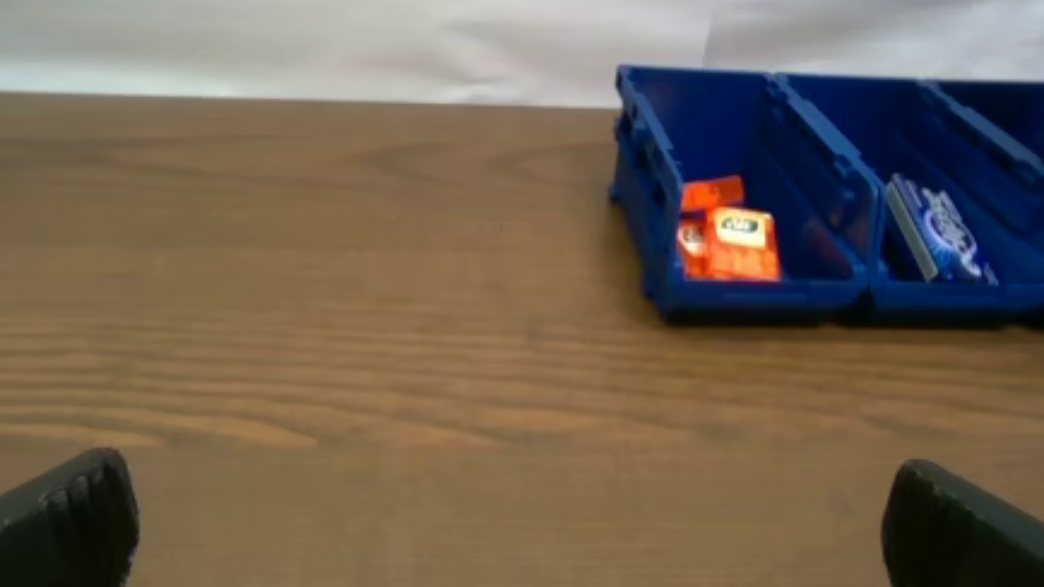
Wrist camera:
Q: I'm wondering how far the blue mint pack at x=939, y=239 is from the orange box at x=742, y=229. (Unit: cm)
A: Roughly 10.3 centimetres
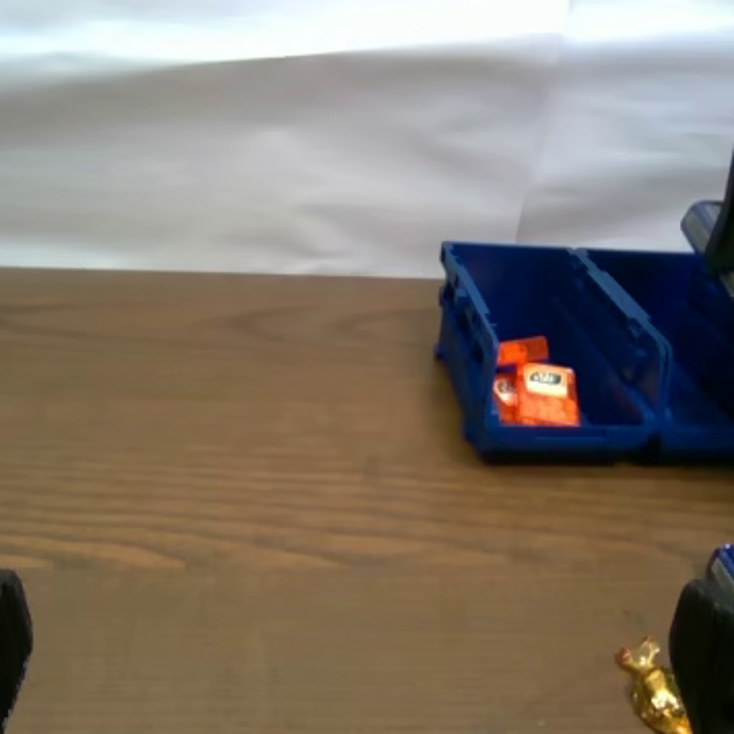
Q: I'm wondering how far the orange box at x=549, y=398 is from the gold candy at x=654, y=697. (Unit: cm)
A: Roughly 17.9 centimetres
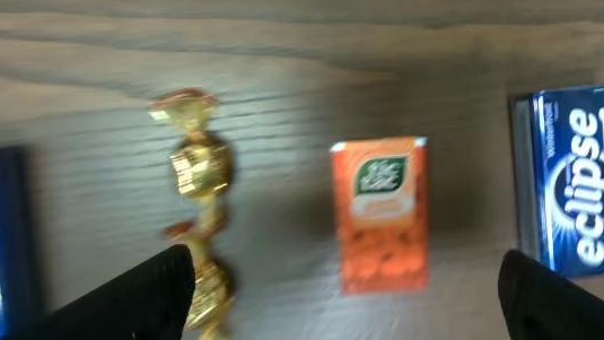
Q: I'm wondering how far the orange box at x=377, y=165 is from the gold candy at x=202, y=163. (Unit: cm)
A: Roughly 7.1 centimetres
